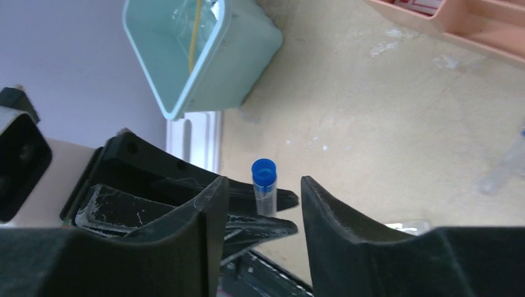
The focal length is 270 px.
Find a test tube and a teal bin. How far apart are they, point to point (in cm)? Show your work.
Test tube: pixel (263, 167), depth ≈ 13.9 cm
Teal bin: pixel (234, 52), depth ≈ 37.9 cm
Difference in the image plane ≈ 15.6 cm
Depth difference = 37.9 − 13.9 = 24.0 cm
Straight-line distance = √(difference in the image plane² + depth difference²) = √(15.6² + 24.0²) = 28.6 cm
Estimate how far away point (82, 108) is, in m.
0.62
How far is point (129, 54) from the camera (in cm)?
67.0
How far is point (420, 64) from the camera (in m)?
0.31
